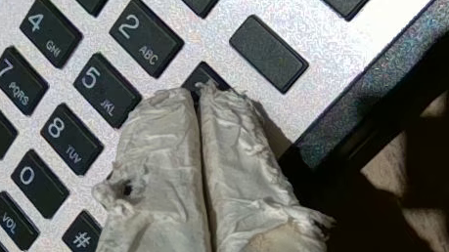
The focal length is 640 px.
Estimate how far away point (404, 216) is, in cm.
15.2
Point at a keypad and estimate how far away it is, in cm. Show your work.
Position in the image: (144, 35)
Endpoints: (120, 13), (168, 61)
Size in pixels = √((168 - 120)² + (61 - 13)²) = 68 px
True size ≈ 1.5 cm
Depth = focal length · true size / size in pixels = 640 · 1.5 / 68 = 14.1 cm
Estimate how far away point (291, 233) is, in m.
0.087
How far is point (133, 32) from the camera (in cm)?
13.1
